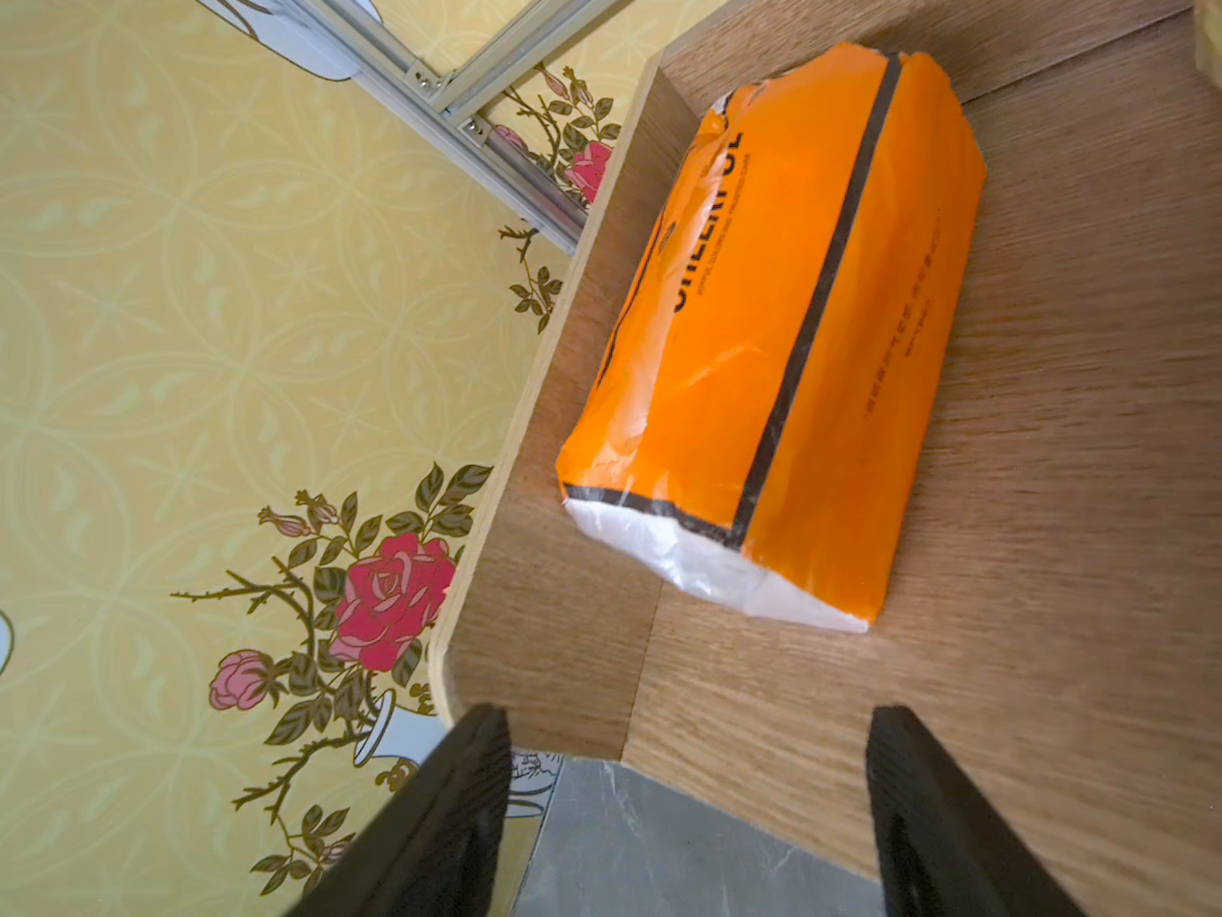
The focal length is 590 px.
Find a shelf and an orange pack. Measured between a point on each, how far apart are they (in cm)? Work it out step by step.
Shelf: at (1186, 507), depth ≈ 13.9 cm
Orange pack: at (774, 342), depth ≈ 14.5 cm
Gap across the image ≈ 10.2 cm
Depth gap = 14.5 - 13.9 = 0.6 cm
Total distance = √(gap across the image² + depth gap²) = √(10.2² + 0.6²) = 10.2 cm
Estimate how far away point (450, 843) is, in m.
0.077
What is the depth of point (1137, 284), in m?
0.167
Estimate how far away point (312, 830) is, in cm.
53.8
